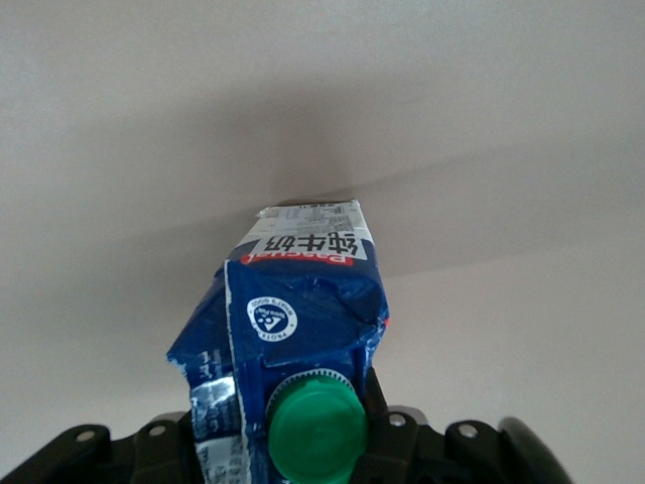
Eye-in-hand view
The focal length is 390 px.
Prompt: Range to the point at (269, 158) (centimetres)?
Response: 28.5 centimetres

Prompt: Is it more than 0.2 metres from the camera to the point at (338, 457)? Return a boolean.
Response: false

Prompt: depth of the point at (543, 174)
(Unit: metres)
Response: 0.283 metres

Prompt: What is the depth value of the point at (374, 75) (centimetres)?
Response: 25.7 centimetres

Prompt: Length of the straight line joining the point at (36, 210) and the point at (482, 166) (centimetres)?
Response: 34.9 centimetres

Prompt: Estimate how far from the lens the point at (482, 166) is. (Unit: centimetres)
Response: 28.3 centimetres

